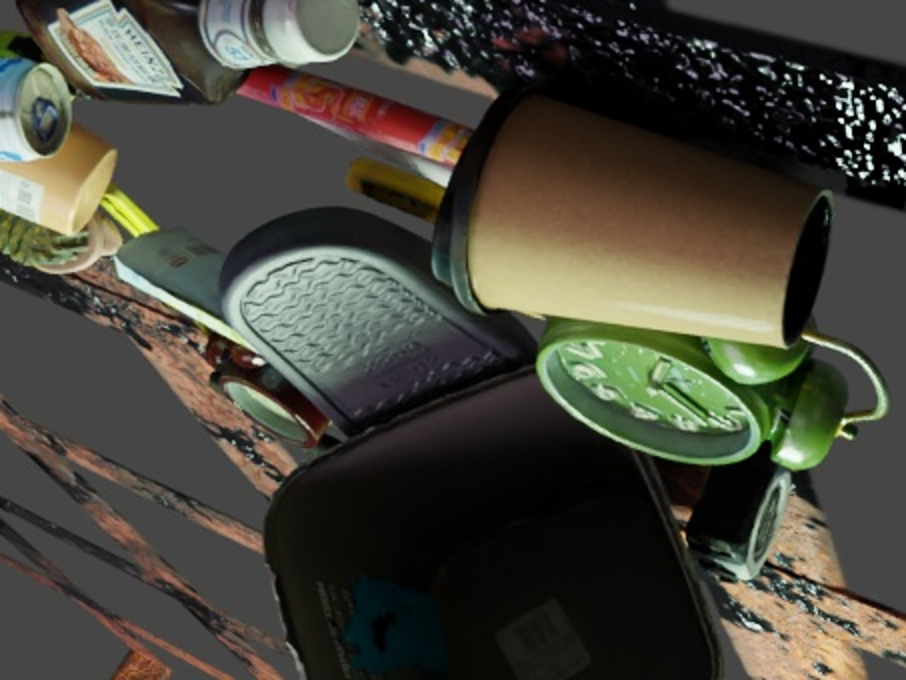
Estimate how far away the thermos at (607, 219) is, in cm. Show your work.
Opposite edges: (447, 184), (818, 293)
Physical size across the view ~ 14.7 cm
Size in the image = sqrt((818 - 447)**2 + (293 - 184)**2) = 387 px
Focal length ~ 1840 px
Distance from the camera = focal length * physical size / size in the image = 1840 * 14.7 / 387 = 69.9 cm
